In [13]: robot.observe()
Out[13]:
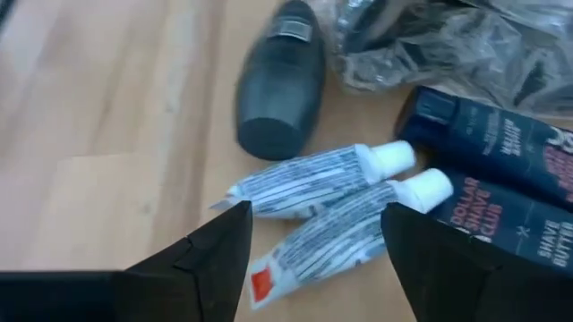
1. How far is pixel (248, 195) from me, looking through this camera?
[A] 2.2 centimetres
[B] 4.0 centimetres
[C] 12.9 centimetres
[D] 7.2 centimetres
[C] 12.9 centimetres
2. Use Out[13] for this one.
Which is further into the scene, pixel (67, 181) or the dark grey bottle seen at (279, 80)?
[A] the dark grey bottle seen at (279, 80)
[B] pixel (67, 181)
[B] pixel (67, 181)
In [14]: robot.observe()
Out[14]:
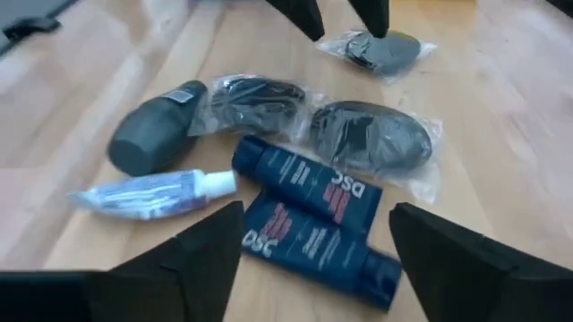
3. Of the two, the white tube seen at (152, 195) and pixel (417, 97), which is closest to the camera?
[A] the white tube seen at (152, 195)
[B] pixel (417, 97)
[A] the white tube seen at (152, 195)
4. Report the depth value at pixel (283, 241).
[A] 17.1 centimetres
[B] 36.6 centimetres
[A] 17.1 centimetres
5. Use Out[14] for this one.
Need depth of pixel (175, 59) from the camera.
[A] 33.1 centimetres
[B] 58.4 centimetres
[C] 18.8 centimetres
[A] 33.1 centimetres
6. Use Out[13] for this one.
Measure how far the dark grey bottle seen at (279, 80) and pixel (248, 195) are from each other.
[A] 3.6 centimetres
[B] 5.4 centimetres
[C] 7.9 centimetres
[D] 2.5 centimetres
[B] 5.4 centimetres
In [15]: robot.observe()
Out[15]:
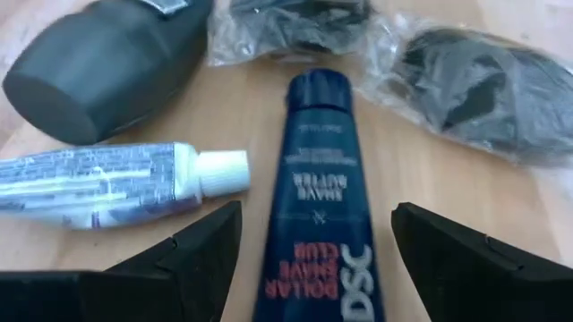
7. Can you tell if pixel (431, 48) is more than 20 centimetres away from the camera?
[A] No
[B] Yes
[A] No
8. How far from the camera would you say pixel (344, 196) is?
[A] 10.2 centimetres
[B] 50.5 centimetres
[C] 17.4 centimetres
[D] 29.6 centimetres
[A] 10.2 centimetres
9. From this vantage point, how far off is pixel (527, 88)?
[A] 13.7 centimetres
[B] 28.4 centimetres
[A] 13.7 centimetres
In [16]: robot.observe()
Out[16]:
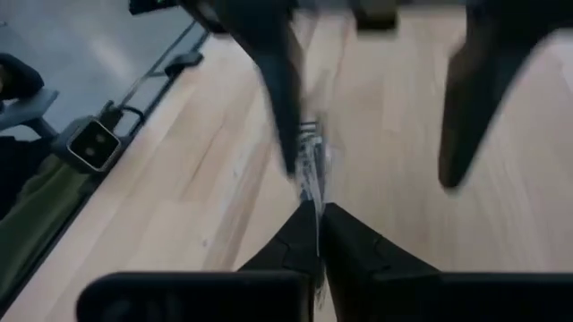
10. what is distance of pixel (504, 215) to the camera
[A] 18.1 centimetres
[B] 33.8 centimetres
[A] 18.1 centimetres
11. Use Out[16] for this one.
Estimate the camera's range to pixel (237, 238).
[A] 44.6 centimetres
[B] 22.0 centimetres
[B] 22.0 centimetres
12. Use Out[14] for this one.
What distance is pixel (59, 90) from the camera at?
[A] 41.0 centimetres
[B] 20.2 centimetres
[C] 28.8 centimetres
[C] 28.8 centimetres
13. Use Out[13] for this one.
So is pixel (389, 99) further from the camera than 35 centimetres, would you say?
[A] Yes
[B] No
[B] No
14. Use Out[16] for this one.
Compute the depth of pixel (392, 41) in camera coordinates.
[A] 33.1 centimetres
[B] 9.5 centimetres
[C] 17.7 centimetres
[A] 33.1 centimetres
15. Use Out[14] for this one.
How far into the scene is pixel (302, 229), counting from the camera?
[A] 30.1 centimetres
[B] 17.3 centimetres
[B] 17.3 centimetres
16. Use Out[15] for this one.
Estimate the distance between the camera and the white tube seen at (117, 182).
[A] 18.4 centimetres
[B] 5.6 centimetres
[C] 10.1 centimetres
[C] 10.1 centimetres
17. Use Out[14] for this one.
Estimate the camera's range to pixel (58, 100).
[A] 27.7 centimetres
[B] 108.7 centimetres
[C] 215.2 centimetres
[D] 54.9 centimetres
[A] 27.7 centimetres
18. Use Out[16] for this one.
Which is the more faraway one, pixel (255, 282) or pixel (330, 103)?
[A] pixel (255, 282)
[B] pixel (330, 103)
[B] pixel (330, 103)
